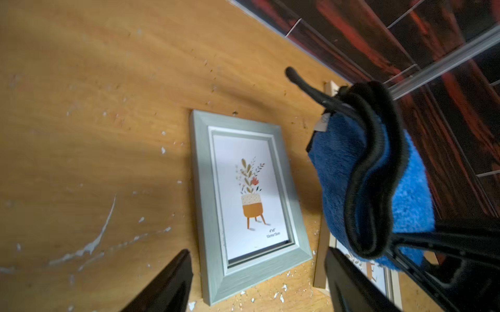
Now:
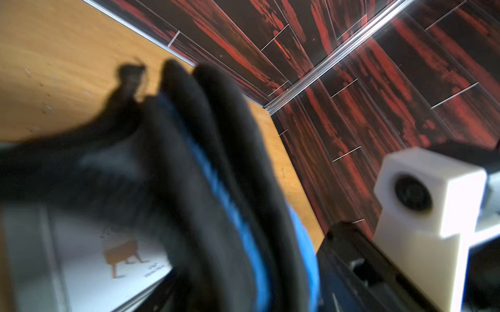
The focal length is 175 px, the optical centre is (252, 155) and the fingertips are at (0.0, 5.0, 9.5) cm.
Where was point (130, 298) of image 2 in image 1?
[256, 249]
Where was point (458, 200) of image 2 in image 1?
out of view
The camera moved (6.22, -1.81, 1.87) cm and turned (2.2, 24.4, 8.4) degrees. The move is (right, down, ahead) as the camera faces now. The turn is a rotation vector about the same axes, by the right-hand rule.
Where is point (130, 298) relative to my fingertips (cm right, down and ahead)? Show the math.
Match in image 1: (256, 249)
Lens distortion: small
Corrected for the turn = (256, 249) rotated by (-2.2, -24.4, -8.4) degrees = (193, 269)
Shift in x = 193 − 130 = 63 px
Pixels from centre = 193 − 252 = -59 px
Depth = (focal length × move right − pixels from centre × move ahead) ÷ shift = (175 × 6.22 − (-59) × 1.87) ÷ 63 = (1088.5 − (-110.33)) ÷ 63 = 1198.83 ÷ 63 = 19.0 cm
Right of the camera ≈ -13.3 cm
Down from the camera ≈ 14.6 cm
From the fingertips = (right, down, depth) − fingertips = (-13.3, 14.6, 19.0) − (0.0, 5.0, 9.5) = (-13.3, 9.6, 9.5) cm
Between the fingers? no
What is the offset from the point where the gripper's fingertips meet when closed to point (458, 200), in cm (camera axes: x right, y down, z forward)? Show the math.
Match in image 1: out of view, so can't triangulate
Depth by eye ≈ 7.6 cm
Right of the camera ≈ 9.0 cm
Down from the camera ≈ 1.8 cm
From the fingertips = (right, down, depth) − fingertips = (9.0, 1.8, 7.6) − (0.0, 5.0, 9.5) = (9.0, -3.2, -1.9) cm
Between the fingers? no
